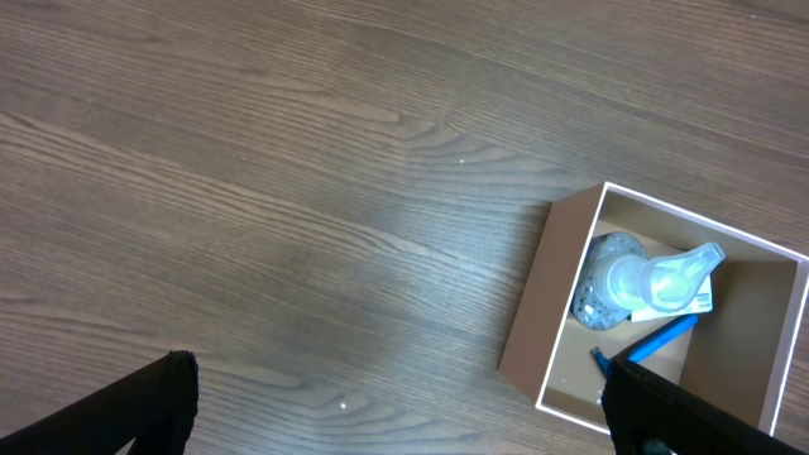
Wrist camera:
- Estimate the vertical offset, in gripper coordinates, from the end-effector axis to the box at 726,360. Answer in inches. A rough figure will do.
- 8 inches down
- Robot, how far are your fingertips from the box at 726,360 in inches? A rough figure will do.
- Approximately 16 inches
